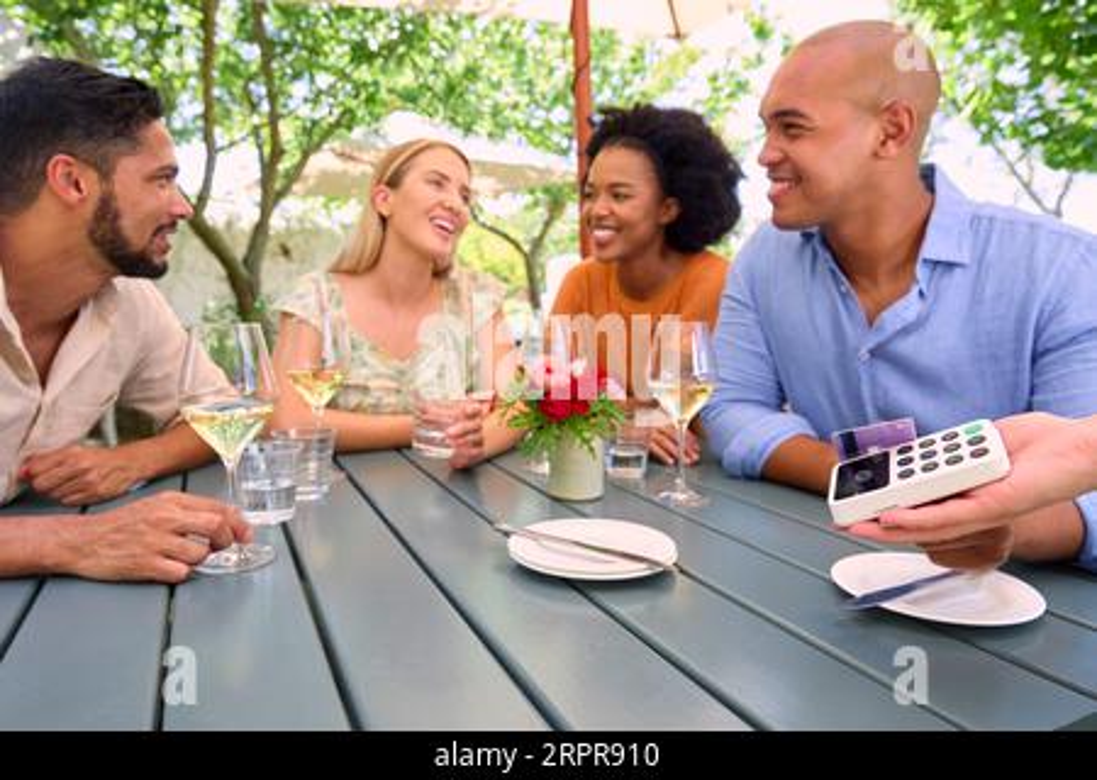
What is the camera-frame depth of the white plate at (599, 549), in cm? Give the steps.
Edges: (506, 549), (677, 549)
Physical size across the view ≈ 22.7 cm
Size in the image = 677 − 506 = 171 px
Focal length ≈ 830 px
Distance from the camera = focal length × physical size / size in the image = 830 × 22.7 / 171 = 110.2 cm
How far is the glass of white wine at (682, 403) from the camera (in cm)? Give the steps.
Edges: (678, 317), (678, 506)
Physical size across the view ≈ 33.1 cm
Size in the image = 506 − 317 = 189 px
Distance from the camera = focal length × physical size / size in the image = 830 × 33.1 / 189 = 145.4 cm
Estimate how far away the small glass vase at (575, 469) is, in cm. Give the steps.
Edges: (575, 438), (575, 502)
Physical size across the view ≈ 11.2 cm
Size in the image = 502 − 438 = 64 px
Distance from the camera = focal length × physical size / size in the image = 830 × 11.2 / 64 = 145.2 cm
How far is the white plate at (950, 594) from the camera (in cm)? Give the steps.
Edges: (831, 567), (1043, 614)
Physical size across the view ≈ 25.2 cm
Size in the image = √((1043 − 831)² + (614 − 567)²) = 217 px
Distance from the camera = focal length × physical size / size in the image = 830 × 25.2 / 217 = 96.4 cm
